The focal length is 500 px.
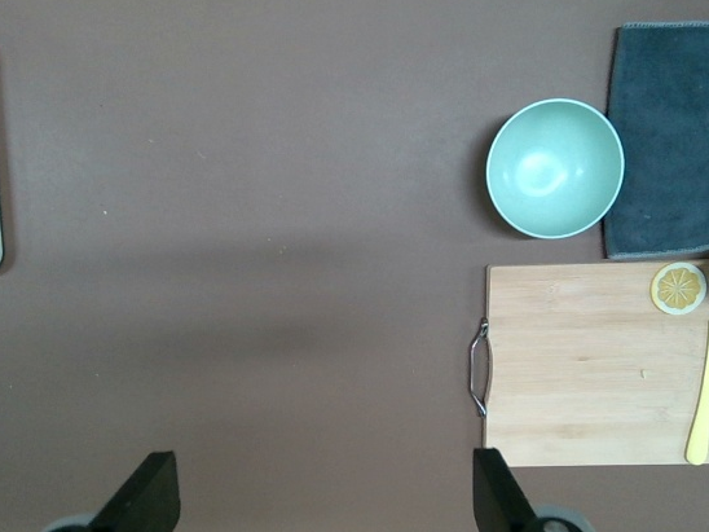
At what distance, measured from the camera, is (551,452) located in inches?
22.33

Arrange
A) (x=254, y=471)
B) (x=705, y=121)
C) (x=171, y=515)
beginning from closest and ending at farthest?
(x=171, y=515) → (x=705, y=121) → (x=254, y=471)

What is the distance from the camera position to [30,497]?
0.610 m

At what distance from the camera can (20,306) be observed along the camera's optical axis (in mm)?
573

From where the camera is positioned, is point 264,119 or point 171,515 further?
point 264,119

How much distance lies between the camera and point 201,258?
1.830ft

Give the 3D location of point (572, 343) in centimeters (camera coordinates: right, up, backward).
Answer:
(24.1, -8.6, -54.8)

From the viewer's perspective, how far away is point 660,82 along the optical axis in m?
0.511

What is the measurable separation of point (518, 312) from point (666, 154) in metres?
0.227

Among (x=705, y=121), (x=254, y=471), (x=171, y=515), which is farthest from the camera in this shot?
(x=254, y=471)

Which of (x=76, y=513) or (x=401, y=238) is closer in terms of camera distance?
(x=401, y=238)

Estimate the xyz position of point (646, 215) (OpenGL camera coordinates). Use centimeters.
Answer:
(31.4, 5.4, -53.3)

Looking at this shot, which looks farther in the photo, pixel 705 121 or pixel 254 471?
pixel 254 471

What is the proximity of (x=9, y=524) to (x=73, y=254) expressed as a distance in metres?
0.358

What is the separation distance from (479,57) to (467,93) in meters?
0.038

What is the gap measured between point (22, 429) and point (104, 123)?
37.6 cm

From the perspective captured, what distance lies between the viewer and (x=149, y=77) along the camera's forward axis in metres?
0.531

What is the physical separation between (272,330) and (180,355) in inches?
4.39

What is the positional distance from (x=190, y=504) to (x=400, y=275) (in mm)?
380

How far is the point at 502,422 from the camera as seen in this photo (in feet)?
1.852

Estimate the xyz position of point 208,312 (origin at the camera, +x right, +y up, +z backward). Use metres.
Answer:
(-0.164, -0.053, -0.567)

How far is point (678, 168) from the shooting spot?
52.5 cm

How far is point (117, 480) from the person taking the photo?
1.977 ft
